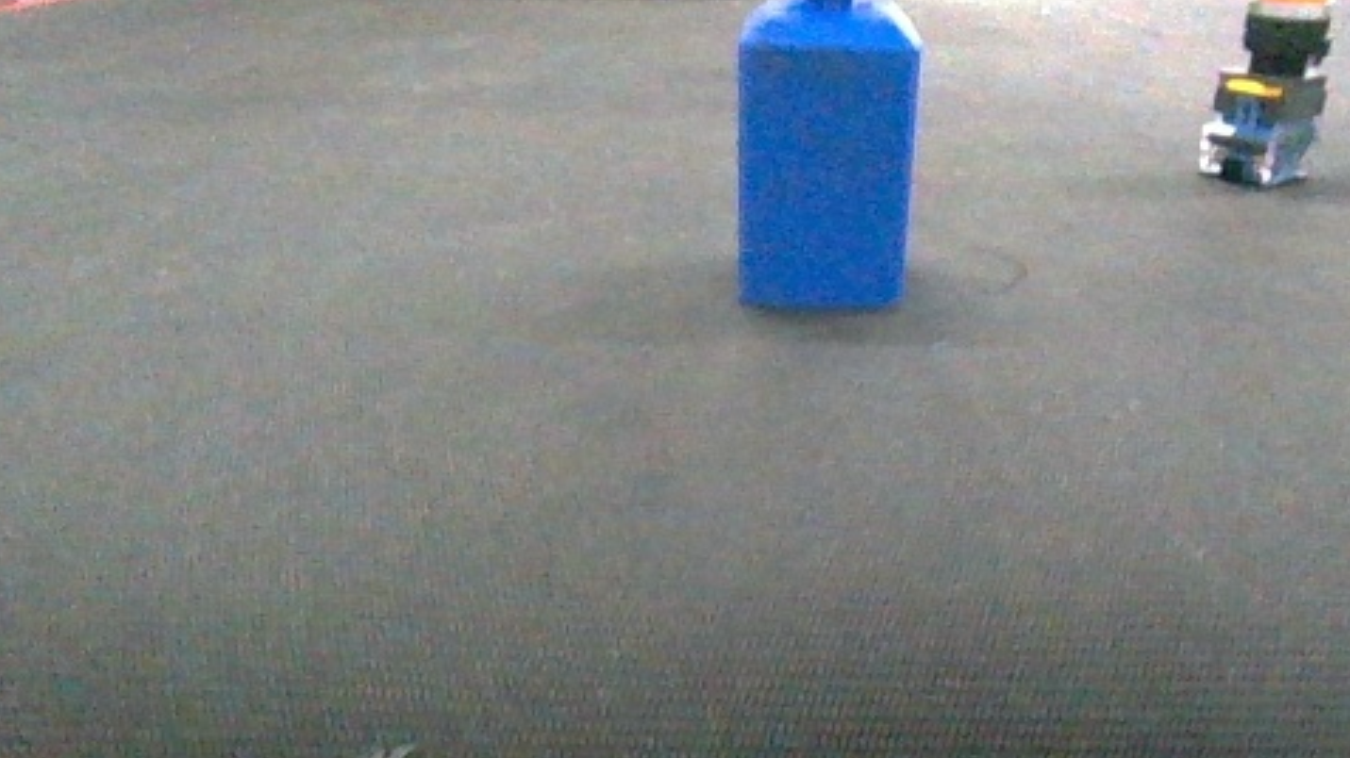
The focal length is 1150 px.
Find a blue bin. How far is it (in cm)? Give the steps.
Location: (827, 55)
Edges: (740, 130), (912, 130)
Size in pixels = 912 - 740 = 172 px
Actual size ~ 4.4 cm
Distance from the camera = focal length * actual size / size in pixels = 1150 * 4.4 / 172 = 29.4 cm
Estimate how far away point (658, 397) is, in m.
0.266
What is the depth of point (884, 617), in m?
0.201
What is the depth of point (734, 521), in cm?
22.2
